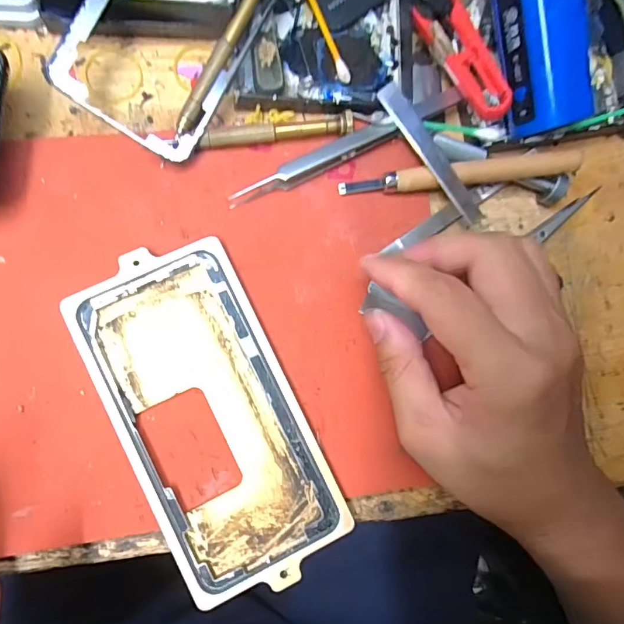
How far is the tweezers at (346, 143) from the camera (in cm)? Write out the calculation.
Edges: (229, 204), (458, 94)
Real size parallel to the image plane ~ 13.5 cm
Size in pixels = sqrt((458 - 229)**2 + (204 - 94)**2) = 254 px
Focal length ~ 470 px
Distance = focal length * real size / size in pixels = 470 * 13.5 / 254 = 25.0 cm
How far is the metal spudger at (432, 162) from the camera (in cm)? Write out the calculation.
Edges: (383, 87), (480, 222)
Real size parallel to the image plane ~ 8.7 cm
Size in pixels = sqrt((480 - 383)**2 + (222 - 87)**2) = 166 px
Distance = focal length * real size / size in pixels = 470 * 8.7 / 166 = 24.6 cm
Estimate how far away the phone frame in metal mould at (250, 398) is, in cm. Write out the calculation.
Edges: (131, 250), (289, 587)
Real size parallel to the image plane ~ 18.6 cm
Size in pixels = sqrt((289 - 131)**2 + (587 - 250)**2) = 372 px
Distance = focal length * real size / size in pixels = 470 * 18.6 / 372 = 23.5 cm
